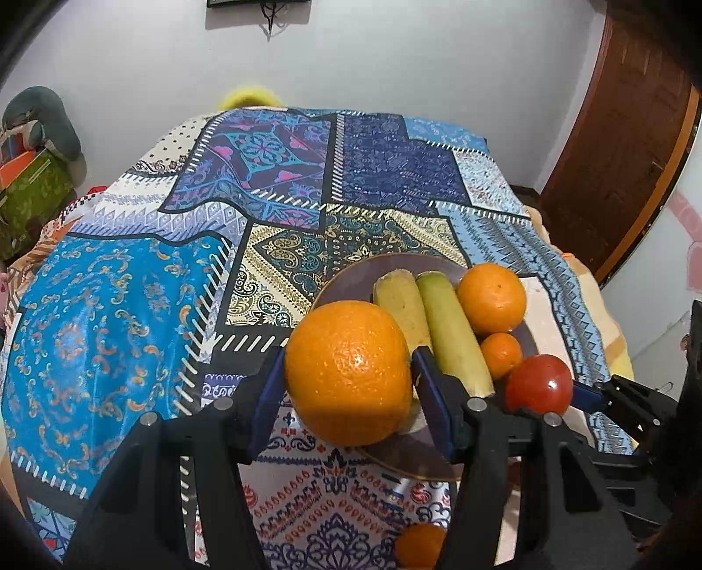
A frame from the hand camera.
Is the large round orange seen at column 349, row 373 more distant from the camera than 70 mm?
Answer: yes
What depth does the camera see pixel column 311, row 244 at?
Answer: About 262 mm from the camera.
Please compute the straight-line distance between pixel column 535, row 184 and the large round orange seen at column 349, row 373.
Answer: 2379 mm or so.
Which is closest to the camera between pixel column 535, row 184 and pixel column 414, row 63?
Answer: Pixel column 414, row 63 is in front.
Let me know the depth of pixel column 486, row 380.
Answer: About 149 mm.
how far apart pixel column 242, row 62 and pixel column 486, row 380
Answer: Estimated: 1228 mm.
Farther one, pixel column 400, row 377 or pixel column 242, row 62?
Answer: Pixel column 242, row 62 is further away.
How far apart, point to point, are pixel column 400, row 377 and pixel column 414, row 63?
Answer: I get 1341 mm.
